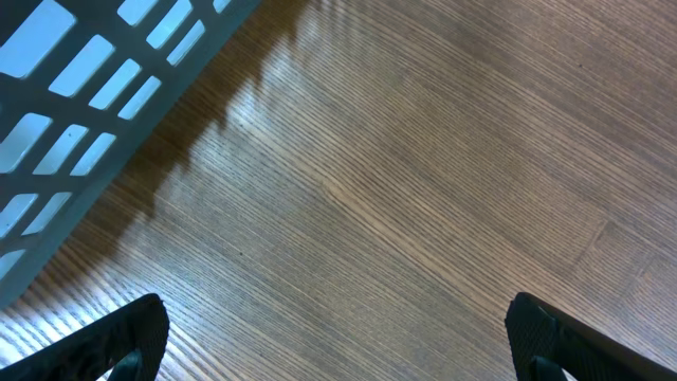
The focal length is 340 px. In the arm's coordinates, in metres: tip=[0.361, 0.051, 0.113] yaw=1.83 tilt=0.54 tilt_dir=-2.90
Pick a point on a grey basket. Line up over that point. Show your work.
Grey basket: pixel (104, 58)
Spot straight below the gripper: (336, 261)
Error right in the picture ≈ -0.094 m
Error up in the picture ≈ 0.089 m
Picture right, in the arm's axes = (cos(yaw), sin(yaw)) = (cos(1.83), sin(1.83)) = (-0.256, 0.967)
Picture up, in the arm's axes = (-sin(yaw), cos(yaw)) = (-0.967, -0.256)
Move = error right × picture right + error up × picture up = -0.094 × (-0.256, 0.967) + 0.089 × (-0.967, -0.256) = (-0.062, -0.114) m
Target = tip + move = (0.361, 0.051) + (-0.062, -0.114) = (0.299, -0.063) m
Distance to move = √((-0.062)² + (-0.114)²) = 0.130 m
Lined up already (within 0.02 m)? 0.130 ≥ 0.02, so no
